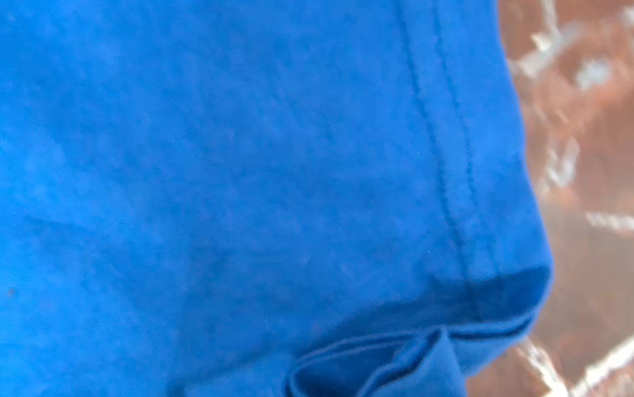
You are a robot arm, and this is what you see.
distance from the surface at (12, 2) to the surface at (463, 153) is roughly 9 cm
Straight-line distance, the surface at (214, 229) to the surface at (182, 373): 3 cm.
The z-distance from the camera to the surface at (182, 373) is 9 cm.
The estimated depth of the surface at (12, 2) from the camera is 7 cm.
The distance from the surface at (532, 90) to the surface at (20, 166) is 10 cm.
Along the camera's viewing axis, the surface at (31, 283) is 8 cm out.
